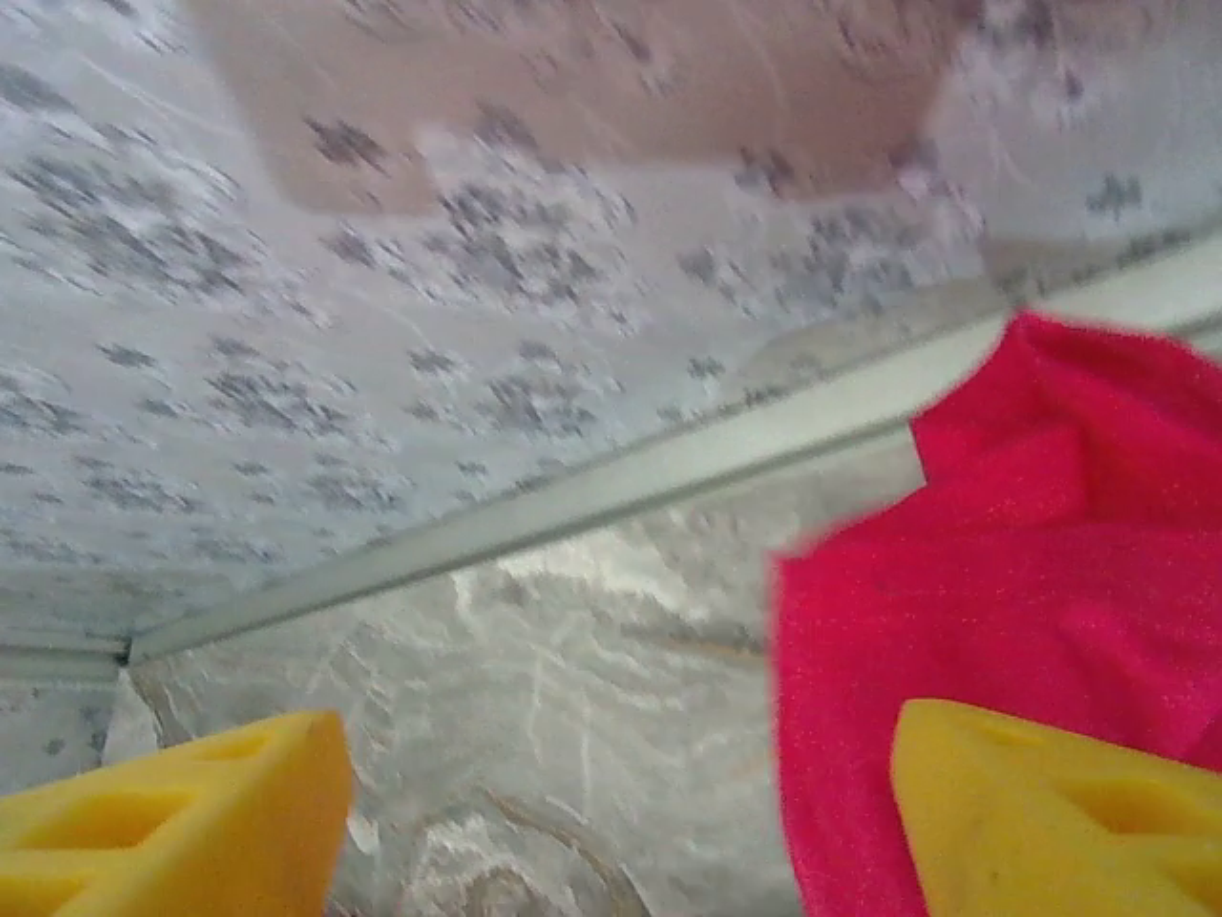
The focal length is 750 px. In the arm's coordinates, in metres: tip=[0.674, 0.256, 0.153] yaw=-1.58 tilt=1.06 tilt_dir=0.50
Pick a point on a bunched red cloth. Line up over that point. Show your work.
Bunched red cloth: at (993, 593)
Where the gripper would land: (956, 760)
Gap right in the image: about 0.018 m
Gap up in the image: about 0.036 m
Image right, in the arm's axes = (cos(yaw), sin(yaw)) = (cos(-1.58), sin(-1.58)) = (-0.009, -1.000)
Image up, in the arm's axes = (-sin(yaw), cos(yaw)) = (1.000, -0.009)
Move = gap right * image right + gap up * image up = 0.018 * (-0.009, -1.000) + 0.036 * (1.000, -0.009) = (0.036, -0.018) m
Goal = tip + move = (0.674, 0.256) + (0.036, -0.018) = (0.710, 0.238) m
Distance to move = sqrt(0.036^2 + (-0.018)^2) = 0.040 m
Lined up before moving (within 0.02 m)? 0.040 >= 0.02, so no
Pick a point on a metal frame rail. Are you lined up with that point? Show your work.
Metal frame rail: at (573, 509)
Where the gripper would land: (956, 760)
Gap right in the image: about -0.124 m
Gap up in the image: about 0.096 m
Image right, in the arm's axes = (cos(yaw), sin(yaw)) = (cos(-1.58), sin(-1.58)) = (-0.009, -1.000)
Image up, in the arm's axes = (-sin(yaw), cos(yaw)) = (1.000, -0.009)
Move = gap right * image right + gap up * image up = -0.124 * (-0.009, -1.000) + 0.096 * (1.000, -0.009) = (0.097, 0.123) m
Goal = tip + move = (0.674, 0.256) + (0.097, 0.123) = (0.771, 0.379) m
Distance to move = sqrt(0.097^2 + 0.123^2) = 0.157 m
Lined up (within 0.02 m)? 0.157 >= 0.02, so no
